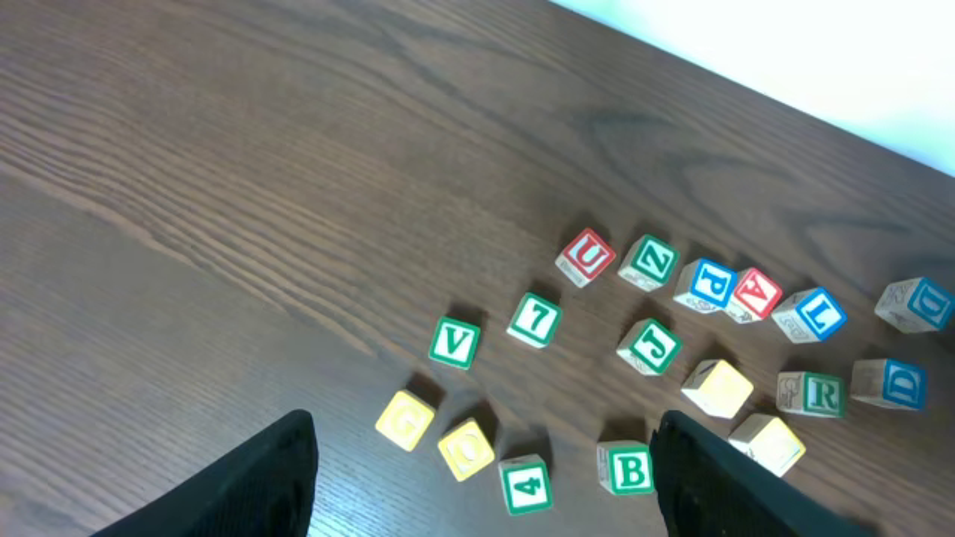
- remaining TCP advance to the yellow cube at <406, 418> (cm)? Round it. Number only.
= 18
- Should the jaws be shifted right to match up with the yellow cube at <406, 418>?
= No.
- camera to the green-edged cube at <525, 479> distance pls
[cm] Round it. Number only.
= 32
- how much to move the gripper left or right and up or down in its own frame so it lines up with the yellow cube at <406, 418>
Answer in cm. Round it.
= 5 left, 16 down
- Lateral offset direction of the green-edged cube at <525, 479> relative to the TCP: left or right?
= right
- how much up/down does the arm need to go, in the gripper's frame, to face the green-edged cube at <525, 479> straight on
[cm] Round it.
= 20 down
